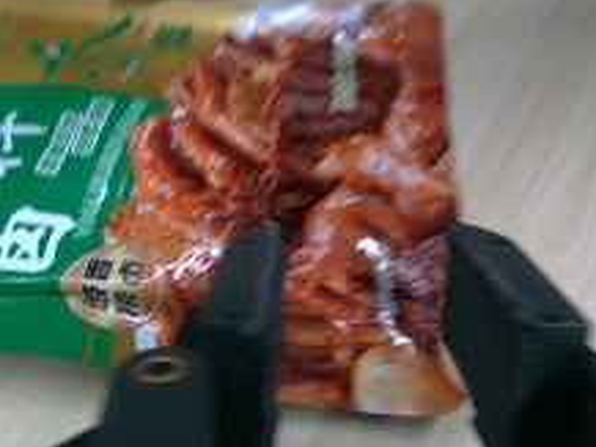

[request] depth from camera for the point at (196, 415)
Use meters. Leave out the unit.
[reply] 0.062
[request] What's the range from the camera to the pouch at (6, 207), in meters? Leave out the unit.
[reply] 0.167
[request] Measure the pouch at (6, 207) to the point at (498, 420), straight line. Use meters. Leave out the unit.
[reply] 0.142
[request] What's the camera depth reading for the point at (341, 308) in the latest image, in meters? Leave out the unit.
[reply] 0.151
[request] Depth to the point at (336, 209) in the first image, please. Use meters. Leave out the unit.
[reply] 0.169
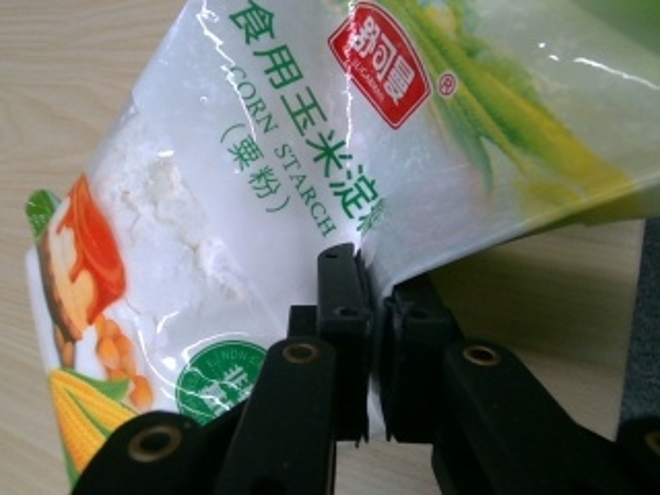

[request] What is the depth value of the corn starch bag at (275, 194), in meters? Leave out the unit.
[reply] 0.113
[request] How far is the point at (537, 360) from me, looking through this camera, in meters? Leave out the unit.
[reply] 0.121
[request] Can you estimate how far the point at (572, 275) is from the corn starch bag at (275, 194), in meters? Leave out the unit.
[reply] 0.083
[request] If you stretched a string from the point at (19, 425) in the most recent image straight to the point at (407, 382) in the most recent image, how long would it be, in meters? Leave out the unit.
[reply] 0.182
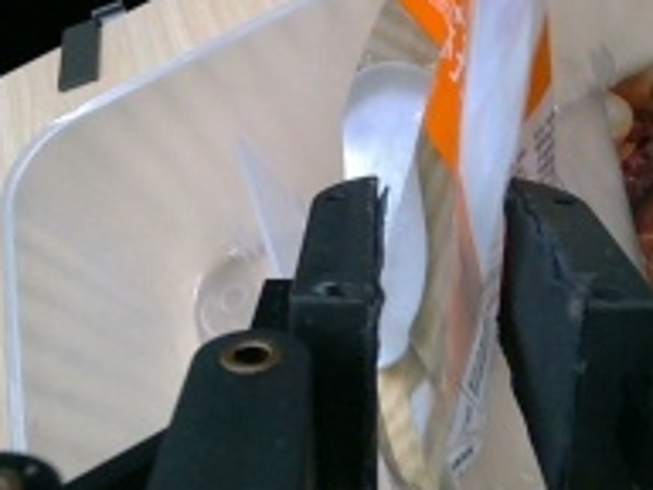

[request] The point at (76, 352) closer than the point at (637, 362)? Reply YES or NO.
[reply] NO
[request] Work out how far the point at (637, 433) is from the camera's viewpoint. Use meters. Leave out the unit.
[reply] 0.074
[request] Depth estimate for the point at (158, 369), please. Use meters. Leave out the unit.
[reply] 0.264
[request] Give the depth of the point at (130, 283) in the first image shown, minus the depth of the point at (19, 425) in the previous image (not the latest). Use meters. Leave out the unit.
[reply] -0.027
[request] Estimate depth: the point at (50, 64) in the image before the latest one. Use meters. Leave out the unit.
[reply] 0.231
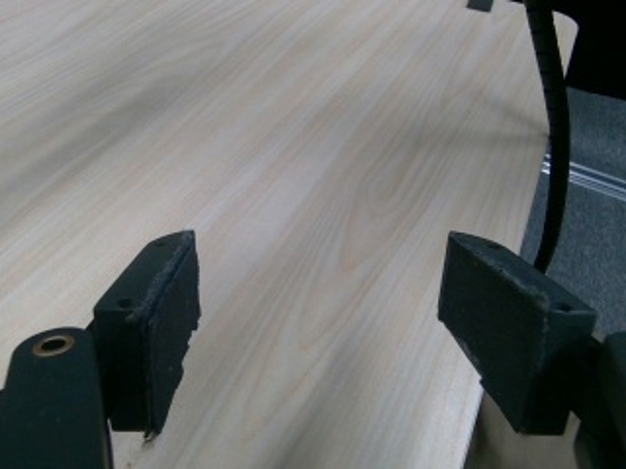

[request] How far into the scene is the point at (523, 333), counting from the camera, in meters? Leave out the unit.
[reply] 0.077
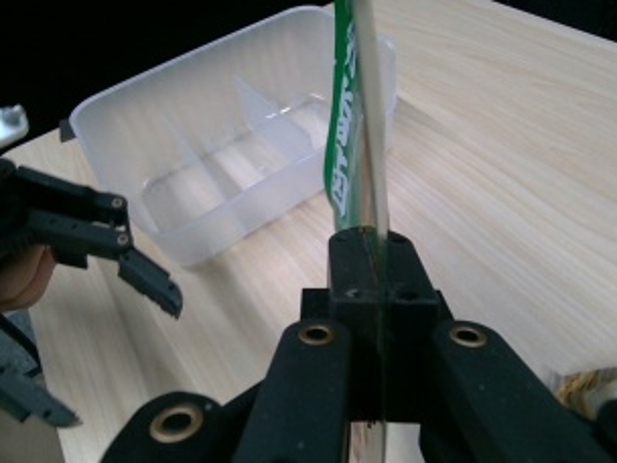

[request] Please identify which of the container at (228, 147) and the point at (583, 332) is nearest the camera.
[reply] point at (583, 332)
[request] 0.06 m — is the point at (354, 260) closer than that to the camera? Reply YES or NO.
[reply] NO
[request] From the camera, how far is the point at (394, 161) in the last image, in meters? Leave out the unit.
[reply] 0.387
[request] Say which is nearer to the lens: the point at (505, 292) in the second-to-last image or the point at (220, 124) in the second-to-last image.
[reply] point at (505, 292) in the second-to-last image
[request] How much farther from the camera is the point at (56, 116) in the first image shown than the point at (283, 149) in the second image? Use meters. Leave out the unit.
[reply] 0.080
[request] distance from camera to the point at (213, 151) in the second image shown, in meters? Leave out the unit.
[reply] 0.130
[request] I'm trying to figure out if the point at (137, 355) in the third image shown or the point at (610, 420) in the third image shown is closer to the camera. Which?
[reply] point at (610, 420) in the third image shown
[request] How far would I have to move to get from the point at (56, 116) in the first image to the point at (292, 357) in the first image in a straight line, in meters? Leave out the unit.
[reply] 0.111
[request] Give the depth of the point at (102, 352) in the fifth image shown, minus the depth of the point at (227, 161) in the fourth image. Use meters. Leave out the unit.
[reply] 0.080
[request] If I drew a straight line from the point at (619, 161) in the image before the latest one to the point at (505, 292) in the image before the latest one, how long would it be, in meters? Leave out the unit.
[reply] 1.482
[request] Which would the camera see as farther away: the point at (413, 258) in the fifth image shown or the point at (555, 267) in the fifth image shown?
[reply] point at (555, 267) in the fifth image shown
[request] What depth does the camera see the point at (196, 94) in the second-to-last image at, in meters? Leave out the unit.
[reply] 0.273
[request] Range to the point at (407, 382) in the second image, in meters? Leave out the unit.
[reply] 0.075
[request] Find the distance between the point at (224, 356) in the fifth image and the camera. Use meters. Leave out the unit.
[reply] 0.296
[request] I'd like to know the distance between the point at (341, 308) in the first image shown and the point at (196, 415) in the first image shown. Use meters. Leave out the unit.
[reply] 0.092
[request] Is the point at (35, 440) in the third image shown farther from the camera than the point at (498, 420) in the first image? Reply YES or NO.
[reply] YES
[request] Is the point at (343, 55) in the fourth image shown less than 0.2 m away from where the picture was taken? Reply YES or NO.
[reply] NO
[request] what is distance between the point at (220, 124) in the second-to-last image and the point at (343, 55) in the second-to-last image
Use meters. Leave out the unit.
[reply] 0.121
